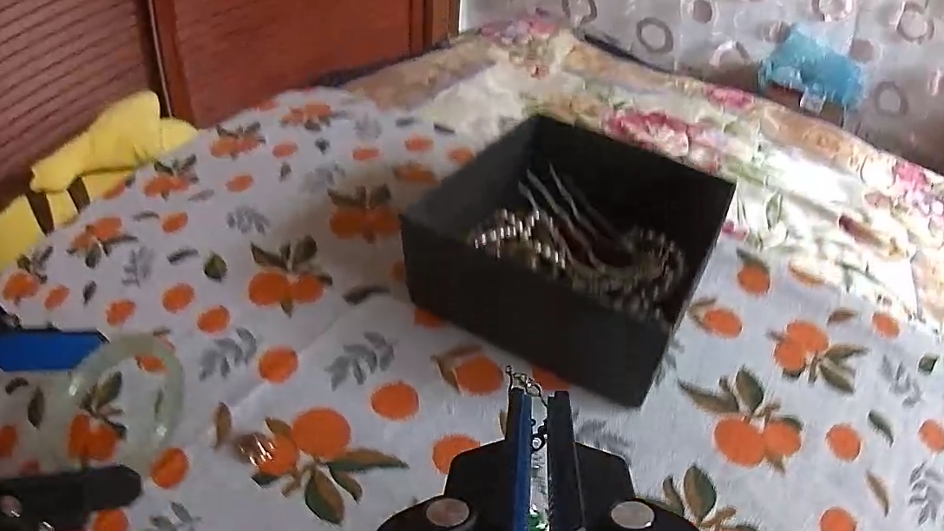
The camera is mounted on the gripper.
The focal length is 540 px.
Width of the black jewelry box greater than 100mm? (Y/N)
Y
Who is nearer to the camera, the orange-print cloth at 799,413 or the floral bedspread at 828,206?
the orange-print cloth
